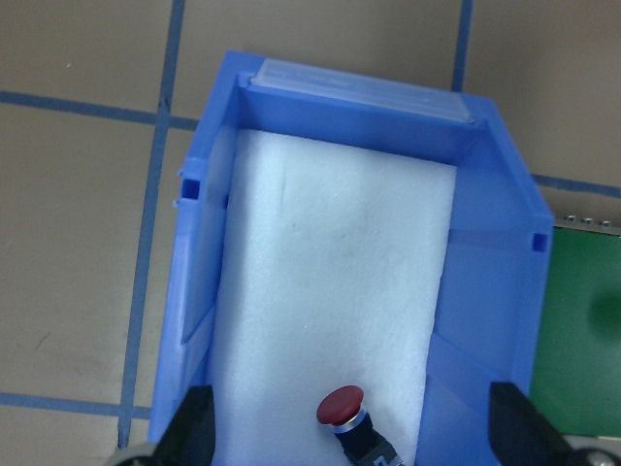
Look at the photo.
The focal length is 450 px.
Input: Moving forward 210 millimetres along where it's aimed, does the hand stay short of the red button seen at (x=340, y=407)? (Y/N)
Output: N
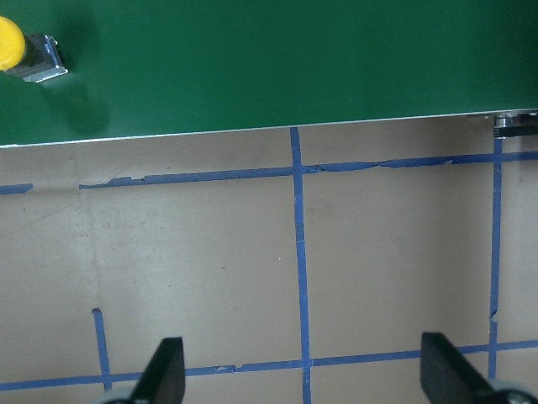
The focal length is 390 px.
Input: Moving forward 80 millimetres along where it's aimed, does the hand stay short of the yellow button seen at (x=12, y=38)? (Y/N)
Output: Y
